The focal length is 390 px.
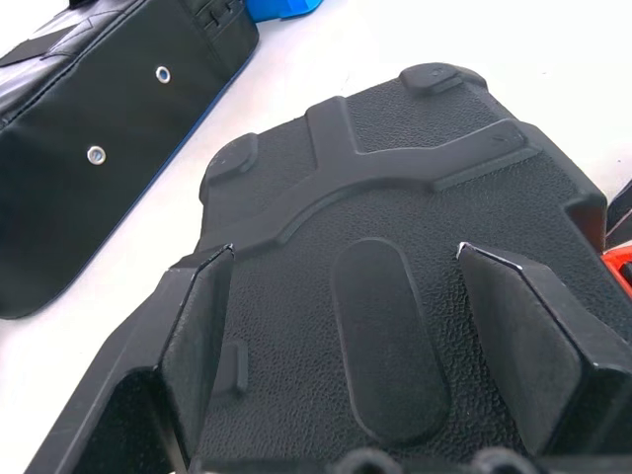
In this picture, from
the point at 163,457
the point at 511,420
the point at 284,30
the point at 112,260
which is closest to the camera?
the point at 163,457

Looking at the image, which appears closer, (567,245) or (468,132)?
(567,245)

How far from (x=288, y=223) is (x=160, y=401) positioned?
9.4 cm

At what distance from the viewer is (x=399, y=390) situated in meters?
0.096

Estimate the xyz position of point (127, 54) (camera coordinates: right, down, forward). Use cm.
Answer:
(-14.7, -14.3, 30.2)

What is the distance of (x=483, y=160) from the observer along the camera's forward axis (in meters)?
0.129

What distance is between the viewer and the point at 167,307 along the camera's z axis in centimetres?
6.9

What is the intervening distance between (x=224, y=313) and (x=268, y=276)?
0.150 ft

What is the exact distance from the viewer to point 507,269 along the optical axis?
0.254 feet

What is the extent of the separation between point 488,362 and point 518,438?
0.016 m

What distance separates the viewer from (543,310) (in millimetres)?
67

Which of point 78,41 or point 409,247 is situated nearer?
point 409,247

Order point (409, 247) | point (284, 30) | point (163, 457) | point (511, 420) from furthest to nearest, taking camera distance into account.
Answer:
point (284, 30), point (409, 247), point (511, 420), point (163, 457)

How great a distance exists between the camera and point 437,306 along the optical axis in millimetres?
105

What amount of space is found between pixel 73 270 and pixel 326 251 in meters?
0.224

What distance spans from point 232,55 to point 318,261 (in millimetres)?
351

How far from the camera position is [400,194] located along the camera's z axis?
0.446ft

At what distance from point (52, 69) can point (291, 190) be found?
0.227 m

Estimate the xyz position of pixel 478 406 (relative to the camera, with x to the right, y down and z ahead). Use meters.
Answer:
(0.036, 0.038, 0.088)

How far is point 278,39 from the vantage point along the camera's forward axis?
0.436 meters

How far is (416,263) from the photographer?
0.382 ft

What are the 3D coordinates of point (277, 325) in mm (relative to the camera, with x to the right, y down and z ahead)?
(-12, 28, 124)

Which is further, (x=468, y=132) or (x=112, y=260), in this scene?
(x=112, y=260)
